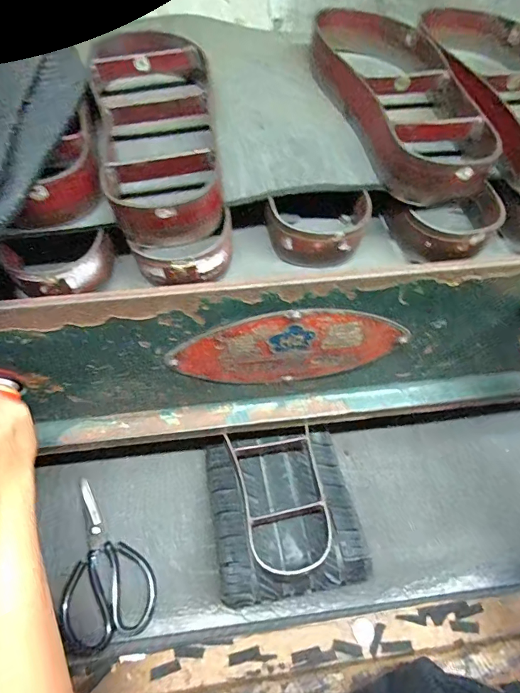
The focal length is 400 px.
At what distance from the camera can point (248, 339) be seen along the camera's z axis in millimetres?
374

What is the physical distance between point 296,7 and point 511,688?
5.152 feet

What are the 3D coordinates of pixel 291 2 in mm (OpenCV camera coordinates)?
(93, -1005, 1165)

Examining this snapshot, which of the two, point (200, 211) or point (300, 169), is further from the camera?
point (300, 169)

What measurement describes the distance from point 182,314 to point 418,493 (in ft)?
1.353

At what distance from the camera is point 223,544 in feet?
1.485

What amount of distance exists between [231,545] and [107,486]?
18.5cm

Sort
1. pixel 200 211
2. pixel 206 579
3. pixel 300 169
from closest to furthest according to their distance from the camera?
1. pixel 200 211
2. pixel 300 169
3. pixel 206 579

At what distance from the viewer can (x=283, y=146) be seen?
360 millimetres

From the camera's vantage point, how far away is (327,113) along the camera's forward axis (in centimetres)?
39.5

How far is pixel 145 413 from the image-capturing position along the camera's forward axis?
0.477 meters

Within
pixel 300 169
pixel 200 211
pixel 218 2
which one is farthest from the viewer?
pixel 218 2

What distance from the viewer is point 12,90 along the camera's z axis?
31.2cm

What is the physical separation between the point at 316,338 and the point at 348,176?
0.147 m

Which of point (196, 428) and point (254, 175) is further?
point (196, 428)

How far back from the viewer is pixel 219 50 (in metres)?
0.465

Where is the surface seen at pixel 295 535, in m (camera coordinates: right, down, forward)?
(0.040, 0.215, 0.454)

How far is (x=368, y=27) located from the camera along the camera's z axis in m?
0.442

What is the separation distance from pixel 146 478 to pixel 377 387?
32.3cm

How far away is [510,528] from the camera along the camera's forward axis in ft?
1.667

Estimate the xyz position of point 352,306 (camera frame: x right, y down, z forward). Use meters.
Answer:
(0.082, -0.036, 0.354)

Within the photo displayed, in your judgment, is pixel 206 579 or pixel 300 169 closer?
pixel 300 169

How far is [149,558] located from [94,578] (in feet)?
0.206
